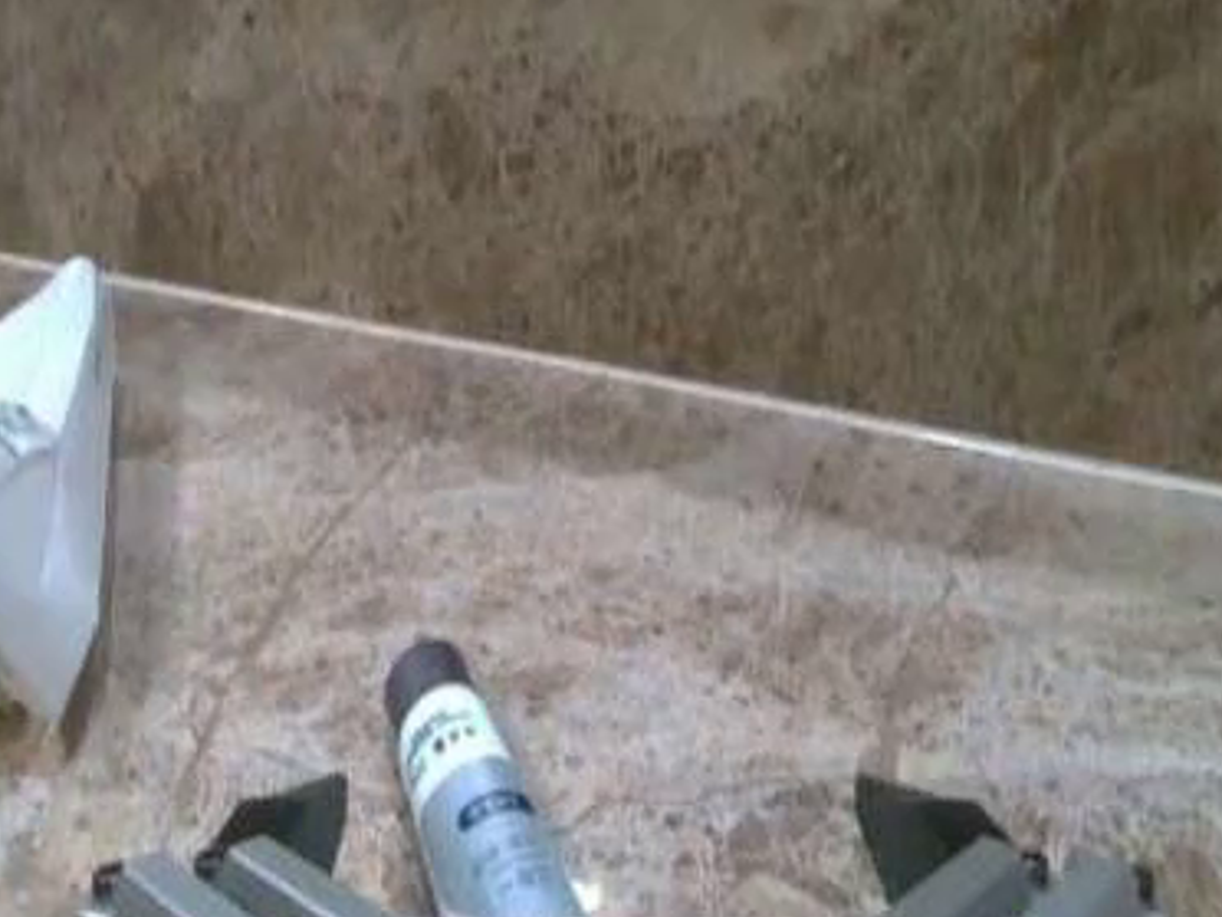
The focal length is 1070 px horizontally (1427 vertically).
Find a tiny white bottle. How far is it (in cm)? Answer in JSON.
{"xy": [468, 800], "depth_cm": 21.8}
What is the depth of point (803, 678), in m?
0.27
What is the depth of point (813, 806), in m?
0.24
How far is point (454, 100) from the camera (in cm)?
35.9
